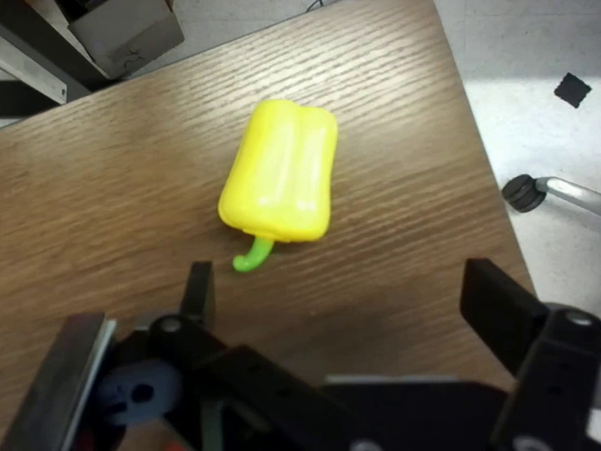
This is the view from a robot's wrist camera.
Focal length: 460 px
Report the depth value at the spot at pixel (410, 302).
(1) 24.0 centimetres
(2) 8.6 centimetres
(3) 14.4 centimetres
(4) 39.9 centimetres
1

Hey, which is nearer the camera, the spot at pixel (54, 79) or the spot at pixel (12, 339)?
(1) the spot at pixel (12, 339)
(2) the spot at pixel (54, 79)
1

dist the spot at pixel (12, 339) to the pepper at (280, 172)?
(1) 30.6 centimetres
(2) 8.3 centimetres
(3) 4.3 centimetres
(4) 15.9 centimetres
4

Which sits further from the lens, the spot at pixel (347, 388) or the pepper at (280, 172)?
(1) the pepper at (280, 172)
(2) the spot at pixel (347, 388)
1

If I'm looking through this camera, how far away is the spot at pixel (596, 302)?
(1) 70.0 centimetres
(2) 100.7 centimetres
2

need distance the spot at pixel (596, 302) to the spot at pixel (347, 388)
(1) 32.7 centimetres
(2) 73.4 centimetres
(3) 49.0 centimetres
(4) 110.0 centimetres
4

